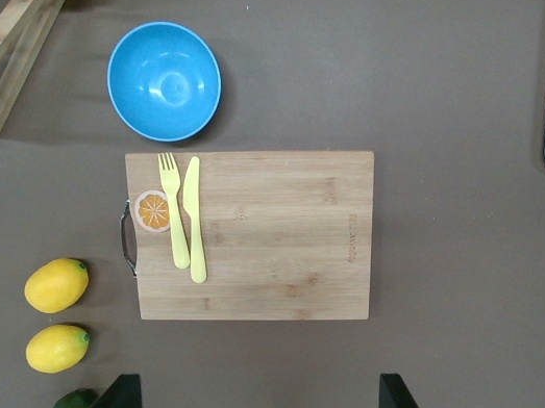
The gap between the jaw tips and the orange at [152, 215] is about 17in.
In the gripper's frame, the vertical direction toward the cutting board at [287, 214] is up.
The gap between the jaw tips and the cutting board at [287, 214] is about 15in.
